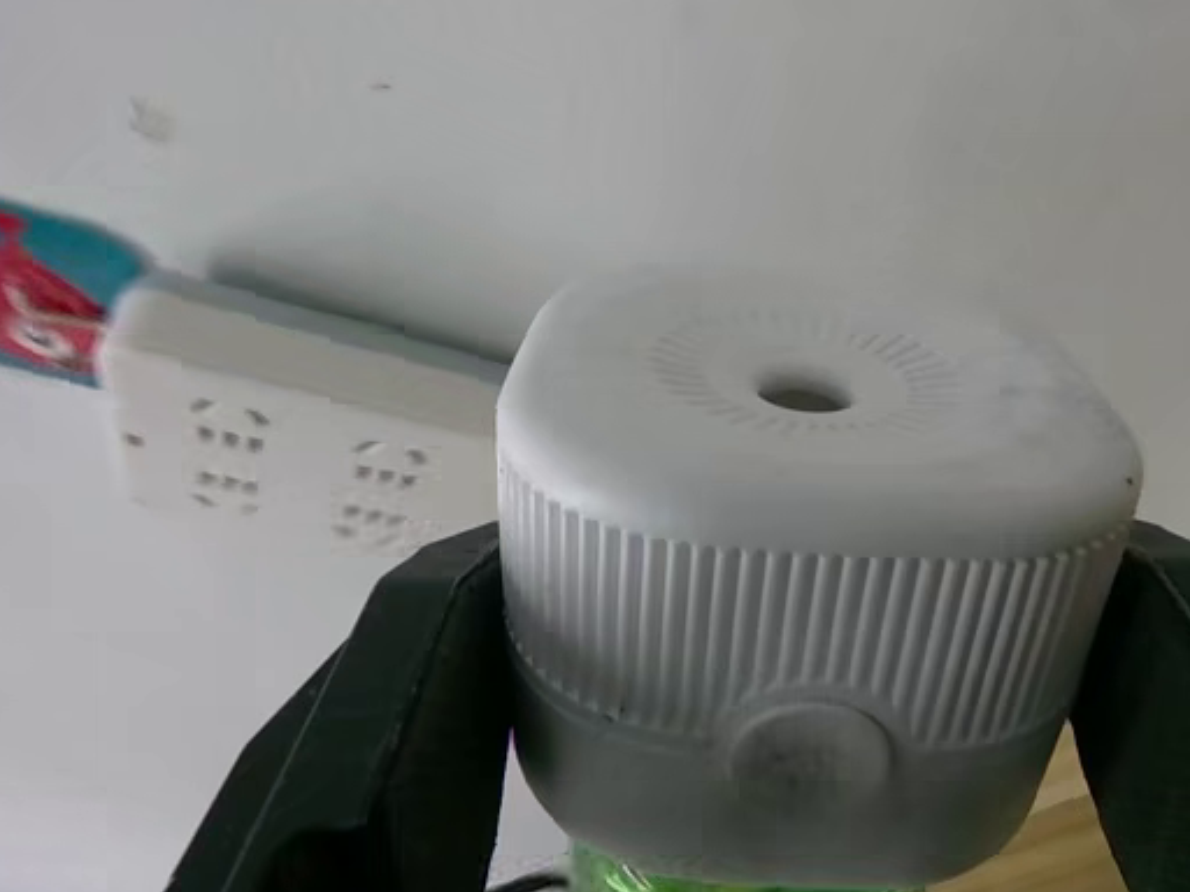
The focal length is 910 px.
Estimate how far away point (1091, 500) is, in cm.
7.1
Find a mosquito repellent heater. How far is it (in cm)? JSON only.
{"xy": [805, 565], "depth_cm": 6.7}
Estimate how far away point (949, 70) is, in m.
0.19
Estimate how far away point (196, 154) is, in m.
0.21
